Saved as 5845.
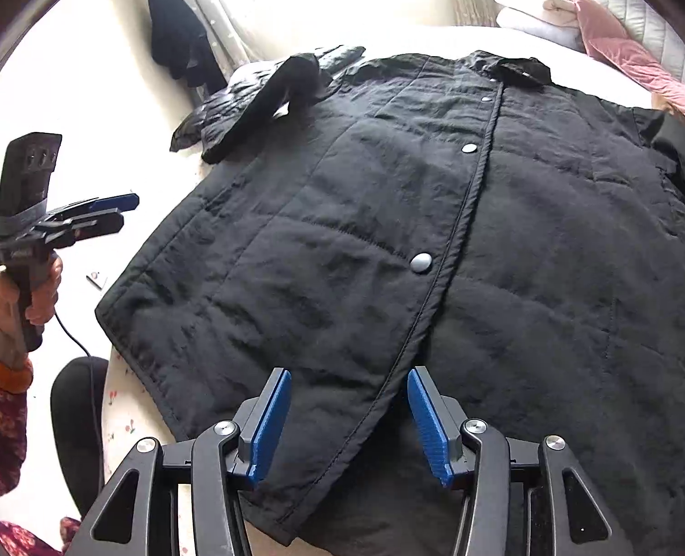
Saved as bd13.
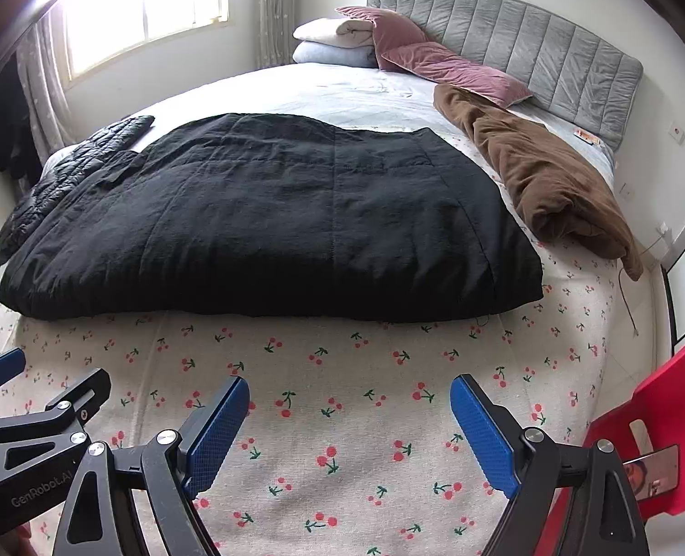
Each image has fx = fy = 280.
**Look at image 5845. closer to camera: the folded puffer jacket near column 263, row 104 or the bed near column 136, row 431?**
The bed.

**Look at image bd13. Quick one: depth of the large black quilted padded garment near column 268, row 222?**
0.196 m.

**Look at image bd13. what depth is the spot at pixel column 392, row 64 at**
1.103 m.

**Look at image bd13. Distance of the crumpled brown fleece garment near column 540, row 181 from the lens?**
0.284 m.

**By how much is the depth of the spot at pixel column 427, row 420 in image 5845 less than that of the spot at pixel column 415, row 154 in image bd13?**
0.221 m.

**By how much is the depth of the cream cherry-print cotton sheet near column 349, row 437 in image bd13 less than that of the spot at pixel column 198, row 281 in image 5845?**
0.069 m.

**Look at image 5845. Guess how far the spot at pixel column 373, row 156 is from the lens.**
0.255 m.

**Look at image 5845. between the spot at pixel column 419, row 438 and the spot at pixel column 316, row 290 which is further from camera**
The spot at pixel column 316, row 290.

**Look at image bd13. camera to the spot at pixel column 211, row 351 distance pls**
0.185 m.

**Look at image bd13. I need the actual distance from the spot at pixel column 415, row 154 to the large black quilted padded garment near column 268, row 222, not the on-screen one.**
0.205 m.

